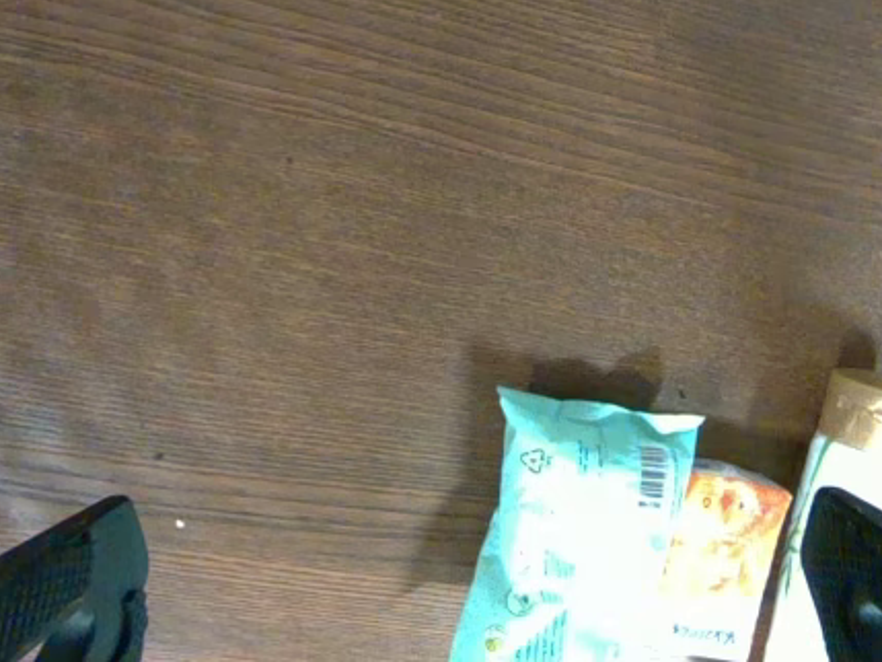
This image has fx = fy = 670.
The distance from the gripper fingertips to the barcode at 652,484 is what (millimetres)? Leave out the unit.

171

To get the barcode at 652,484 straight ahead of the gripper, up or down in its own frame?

down

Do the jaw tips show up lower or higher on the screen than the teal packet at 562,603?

higher

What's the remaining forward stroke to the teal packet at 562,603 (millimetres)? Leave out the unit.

102

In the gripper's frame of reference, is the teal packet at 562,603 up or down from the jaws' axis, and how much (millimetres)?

141 down

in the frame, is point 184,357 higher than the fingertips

yes

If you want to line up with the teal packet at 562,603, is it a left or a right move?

right

